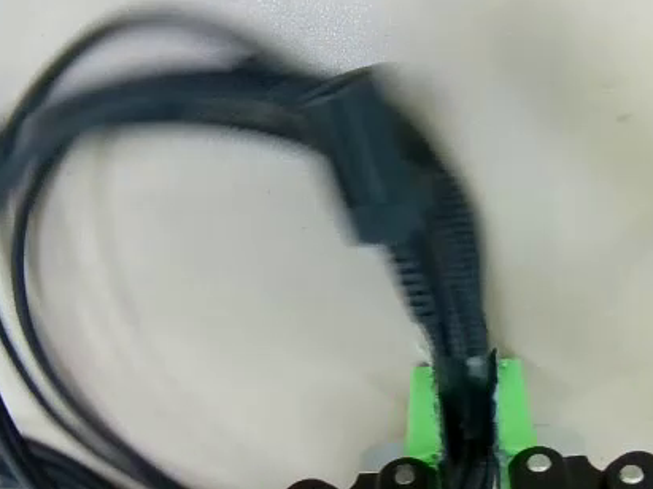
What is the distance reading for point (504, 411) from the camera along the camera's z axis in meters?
0.12

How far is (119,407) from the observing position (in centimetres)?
18.0

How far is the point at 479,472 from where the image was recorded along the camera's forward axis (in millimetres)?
138

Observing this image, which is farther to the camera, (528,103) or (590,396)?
(590,396)

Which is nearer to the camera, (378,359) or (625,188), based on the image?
(625,188)

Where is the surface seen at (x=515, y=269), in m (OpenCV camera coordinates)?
(0.046, 0.006, 0.135)

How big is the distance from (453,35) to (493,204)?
0.132ft

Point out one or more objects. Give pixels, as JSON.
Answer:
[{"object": "cable coil", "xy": [385, 184]}]

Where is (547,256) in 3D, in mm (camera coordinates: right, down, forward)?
(53, 3, 133)

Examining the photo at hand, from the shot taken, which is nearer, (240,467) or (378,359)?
(378,359)

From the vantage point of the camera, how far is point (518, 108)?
0.12 m

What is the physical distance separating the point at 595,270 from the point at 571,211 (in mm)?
17

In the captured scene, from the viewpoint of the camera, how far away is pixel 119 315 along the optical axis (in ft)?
0.54

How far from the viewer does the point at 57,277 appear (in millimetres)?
165

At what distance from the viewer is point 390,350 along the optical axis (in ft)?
0.49

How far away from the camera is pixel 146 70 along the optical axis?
0.445 feet

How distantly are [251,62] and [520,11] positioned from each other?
6.2cm

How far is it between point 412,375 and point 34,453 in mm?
155
